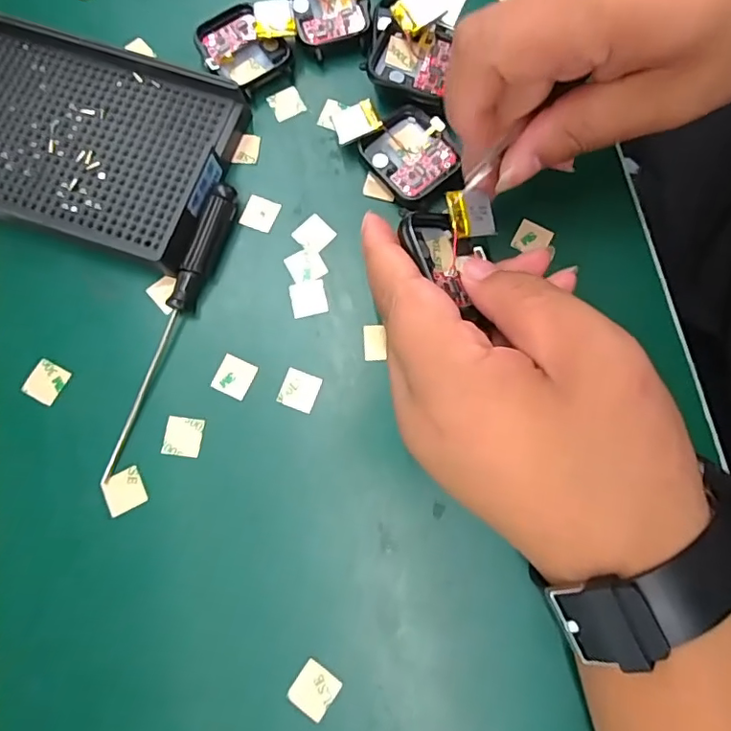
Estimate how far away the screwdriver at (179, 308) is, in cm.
23.2
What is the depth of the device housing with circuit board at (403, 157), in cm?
25.3
